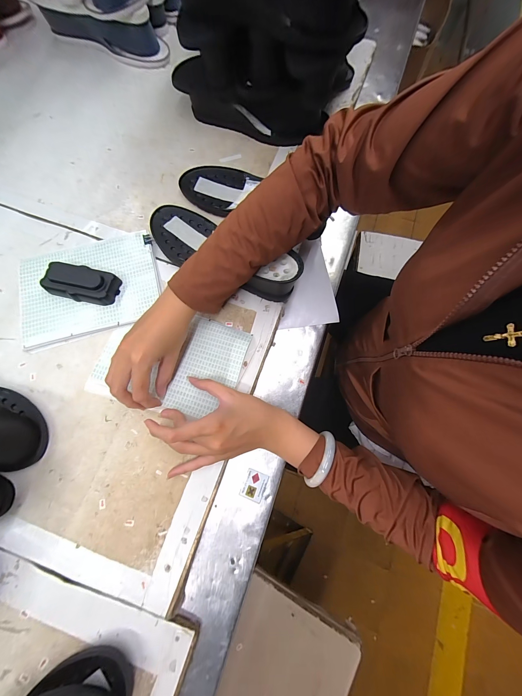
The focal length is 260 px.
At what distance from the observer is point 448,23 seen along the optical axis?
1402 mm

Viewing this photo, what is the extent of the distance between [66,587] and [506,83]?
616 mm

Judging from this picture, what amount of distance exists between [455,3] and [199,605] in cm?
261.5

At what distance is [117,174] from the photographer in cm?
46.7

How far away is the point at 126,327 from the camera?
387mm

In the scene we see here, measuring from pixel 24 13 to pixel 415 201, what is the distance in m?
0.932

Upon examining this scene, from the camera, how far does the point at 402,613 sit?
96.0 centimetres

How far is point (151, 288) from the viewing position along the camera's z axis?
40.5 centimetres

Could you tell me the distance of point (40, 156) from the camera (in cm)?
47.3

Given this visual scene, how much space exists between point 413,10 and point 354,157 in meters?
0.804

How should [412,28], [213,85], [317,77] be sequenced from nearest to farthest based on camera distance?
[317,77]
[213,85]
[412,28]

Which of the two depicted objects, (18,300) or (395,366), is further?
(18,300)

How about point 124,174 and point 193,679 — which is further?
point 124,174

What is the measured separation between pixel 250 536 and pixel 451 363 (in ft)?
1.050

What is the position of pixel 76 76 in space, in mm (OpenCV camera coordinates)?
(-376, -553, 528)

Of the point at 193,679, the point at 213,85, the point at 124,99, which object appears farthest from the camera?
the point at 124,99

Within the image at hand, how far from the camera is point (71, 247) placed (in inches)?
16.76

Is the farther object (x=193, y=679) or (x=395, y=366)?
(x=193, y=679)

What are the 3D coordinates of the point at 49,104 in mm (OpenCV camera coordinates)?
(-411, -473, 504)

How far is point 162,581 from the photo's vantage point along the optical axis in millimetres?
308

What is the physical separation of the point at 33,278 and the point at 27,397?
18.4 centimetres

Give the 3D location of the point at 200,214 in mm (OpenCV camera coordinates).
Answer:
(-103, -230, 446)

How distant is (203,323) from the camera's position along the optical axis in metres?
0.388
